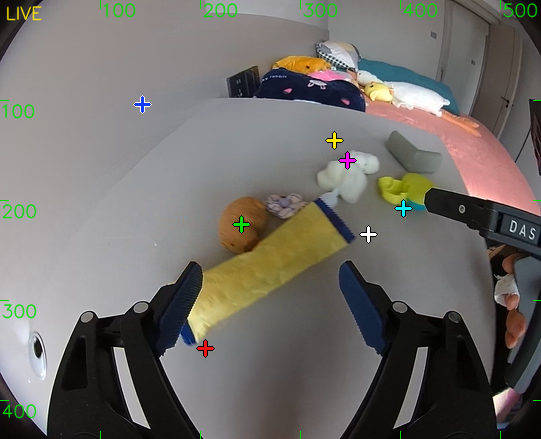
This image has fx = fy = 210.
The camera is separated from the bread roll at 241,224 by 153 millimeters.
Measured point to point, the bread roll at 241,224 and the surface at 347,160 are 125 millimeters apart.
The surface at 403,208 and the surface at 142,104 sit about 372 millimeters from each other.
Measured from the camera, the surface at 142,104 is 234 millimeters away.
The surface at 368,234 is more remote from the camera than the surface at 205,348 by 53 millimeters.
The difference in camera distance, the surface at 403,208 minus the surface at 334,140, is -80 millimeters.
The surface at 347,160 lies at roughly 197 millimeters from the camera.
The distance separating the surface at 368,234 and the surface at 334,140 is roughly 155 millimeters.
